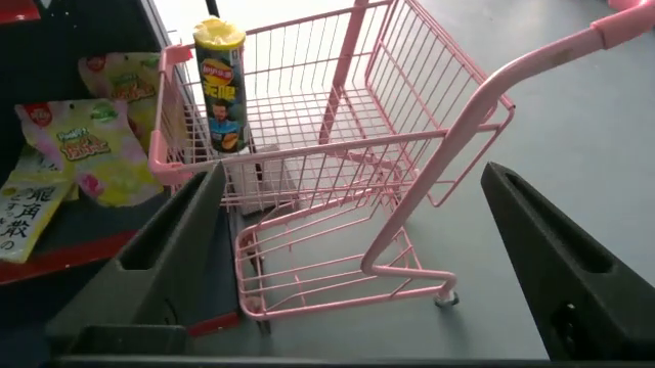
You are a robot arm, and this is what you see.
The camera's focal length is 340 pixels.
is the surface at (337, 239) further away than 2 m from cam Nope
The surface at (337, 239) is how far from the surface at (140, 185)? Somewhere around 0.670 m.
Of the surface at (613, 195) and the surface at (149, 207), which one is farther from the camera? The surface at (613, 195), by depth.
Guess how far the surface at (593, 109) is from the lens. The camera is 1.628 m from the surface at (593, 109).
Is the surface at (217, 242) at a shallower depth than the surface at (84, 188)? Nope
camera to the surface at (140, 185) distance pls Approximately 0.623 m.
